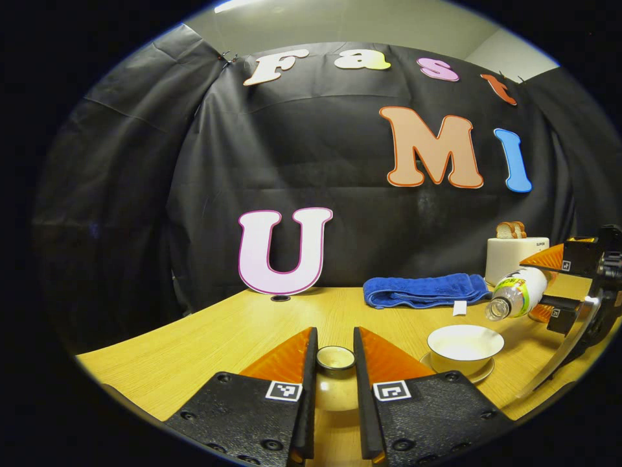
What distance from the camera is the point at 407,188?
1.880 ft

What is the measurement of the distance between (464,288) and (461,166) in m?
0.447

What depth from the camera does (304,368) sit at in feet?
0.260

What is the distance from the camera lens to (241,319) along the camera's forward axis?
1.216 feet

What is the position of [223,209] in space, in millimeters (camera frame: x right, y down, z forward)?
(-290, -90, 635)

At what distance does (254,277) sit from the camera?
590mm

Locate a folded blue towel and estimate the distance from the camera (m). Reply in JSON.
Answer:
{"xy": [427, 289], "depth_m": 0.442}

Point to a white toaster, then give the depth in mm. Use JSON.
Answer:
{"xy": [508, 260], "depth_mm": 362}

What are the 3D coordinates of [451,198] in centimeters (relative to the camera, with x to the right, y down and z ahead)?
(44.5, -13.3, 54.6)

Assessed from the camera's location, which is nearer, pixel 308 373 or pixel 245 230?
pixel 308 373

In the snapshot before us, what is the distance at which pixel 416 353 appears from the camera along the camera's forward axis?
0.206 meters

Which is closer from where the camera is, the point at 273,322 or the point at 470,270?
the point at 273,322

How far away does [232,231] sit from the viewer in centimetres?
64.2

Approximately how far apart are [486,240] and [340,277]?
0.539 metres

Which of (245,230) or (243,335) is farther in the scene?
(245,230)

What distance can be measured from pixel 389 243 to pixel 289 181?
390 millimetres

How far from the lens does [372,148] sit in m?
0.585

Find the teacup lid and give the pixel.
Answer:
[335,359]

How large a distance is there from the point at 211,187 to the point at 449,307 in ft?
2.550

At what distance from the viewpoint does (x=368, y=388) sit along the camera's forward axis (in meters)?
0.058

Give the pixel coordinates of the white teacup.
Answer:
[465,342]

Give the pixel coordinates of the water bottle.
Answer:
(516, 292)

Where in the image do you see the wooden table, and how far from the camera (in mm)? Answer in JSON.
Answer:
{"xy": [214, 337], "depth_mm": 276}
